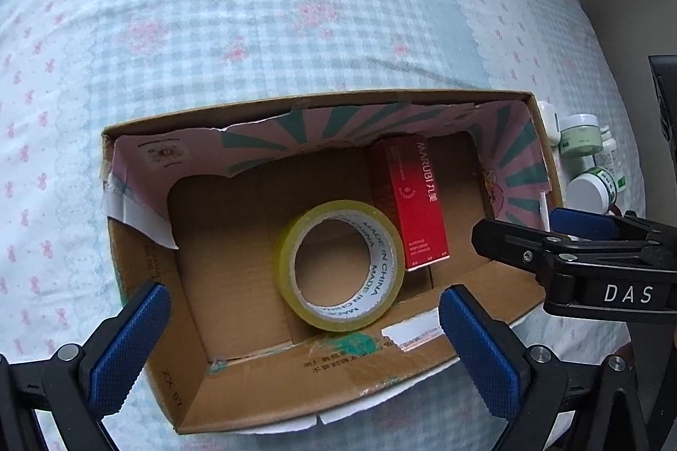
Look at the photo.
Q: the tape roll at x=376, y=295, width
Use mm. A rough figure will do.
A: ~97 mm
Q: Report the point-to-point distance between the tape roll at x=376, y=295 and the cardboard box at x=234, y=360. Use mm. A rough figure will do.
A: ~123 mm
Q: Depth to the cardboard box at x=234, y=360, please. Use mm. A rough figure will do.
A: ~223 mm
